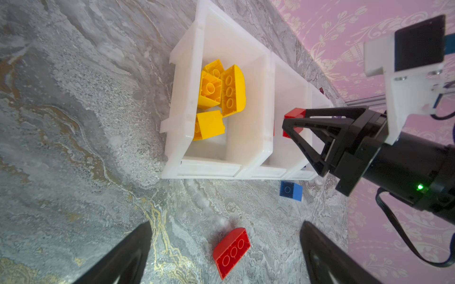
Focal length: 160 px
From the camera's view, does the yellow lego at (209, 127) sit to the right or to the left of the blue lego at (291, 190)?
Left
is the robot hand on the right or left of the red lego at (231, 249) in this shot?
Left
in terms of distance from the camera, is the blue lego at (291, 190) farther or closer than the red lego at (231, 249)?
Farther
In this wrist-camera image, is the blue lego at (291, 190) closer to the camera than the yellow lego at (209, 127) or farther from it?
Farther
